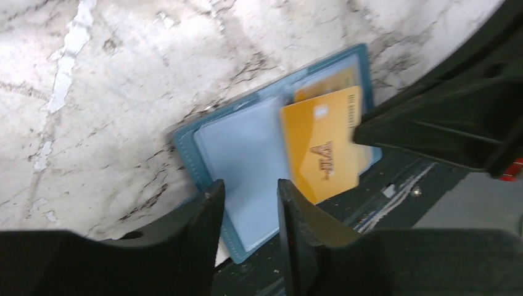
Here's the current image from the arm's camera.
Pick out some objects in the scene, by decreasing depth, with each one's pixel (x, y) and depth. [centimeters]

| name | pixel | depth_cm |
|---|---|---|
| orange card | [324, 163] | 19.0 |
| blue wallet | [240, 143] | 16.5 |

